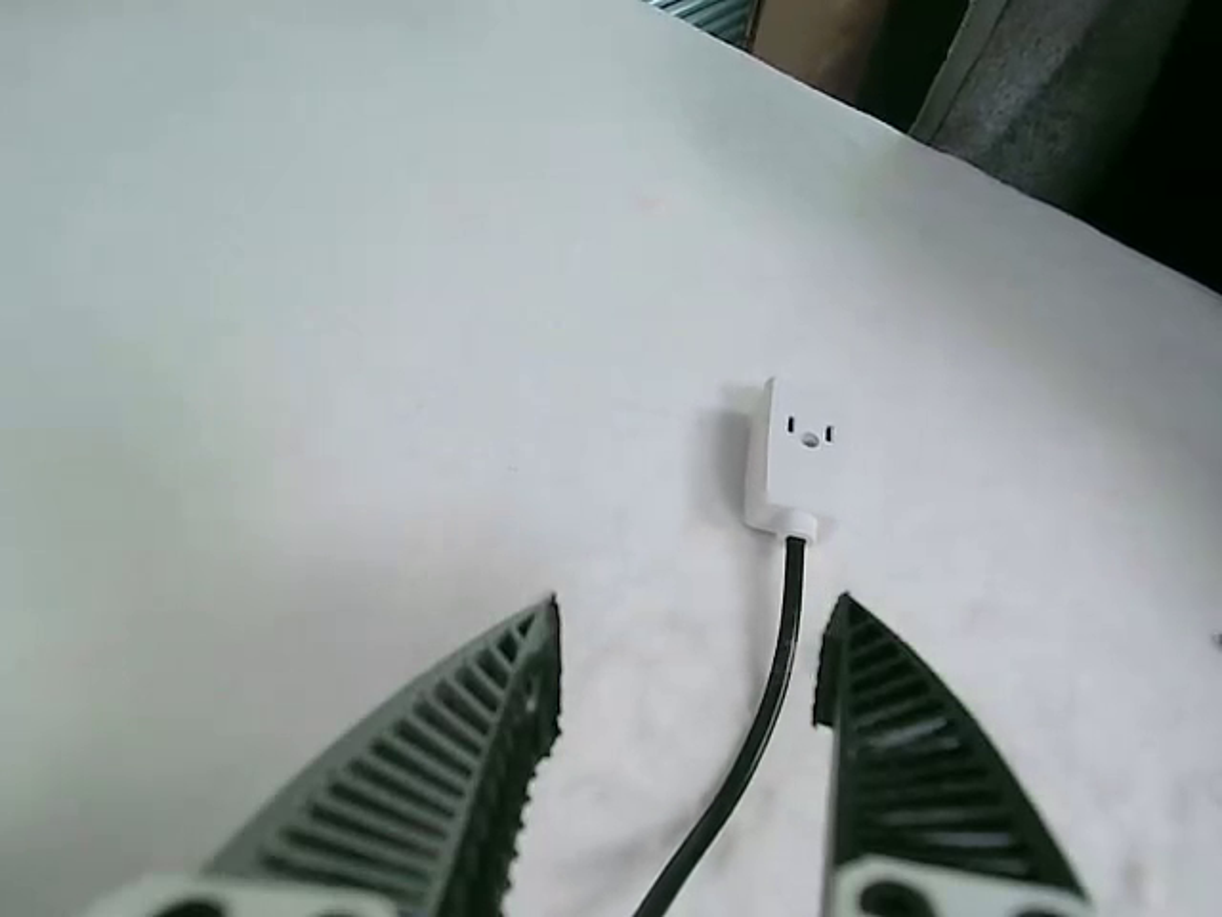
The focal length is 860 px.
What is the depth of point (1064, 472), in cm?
26.8
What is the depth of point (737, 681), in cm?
21.1
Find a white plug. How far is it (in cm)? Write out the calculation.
Position in the image: (795, 459)
Opposite edges: (748, 453), (839, 467)
Span in the image = sqrt((839 - 748)^2 + (467 - 453)^2) = 92 px
Physical span ≈ 2.5 cm
Distance = focal length * physical span / span in the image = 860 * 2.5 / 92 = 23.4 cm
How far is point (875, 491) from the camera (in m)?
0.251
